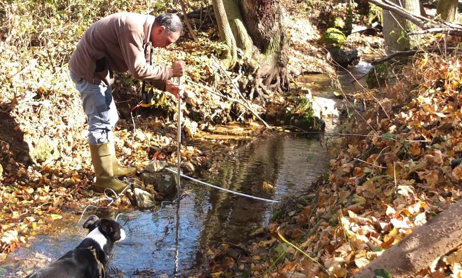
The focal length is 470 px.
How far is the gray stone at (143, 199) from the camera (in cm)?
599.6
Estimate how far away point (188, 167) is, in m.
7.094
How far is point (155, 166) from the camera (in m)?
6.672
